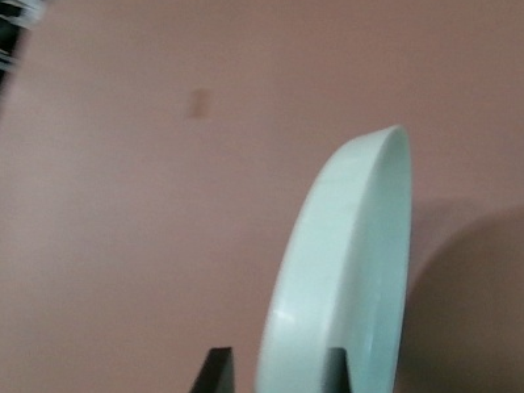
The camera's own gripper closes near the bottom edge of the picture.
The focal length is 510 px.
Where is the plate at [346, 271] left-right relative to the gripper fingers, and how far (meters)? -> right: 0.022
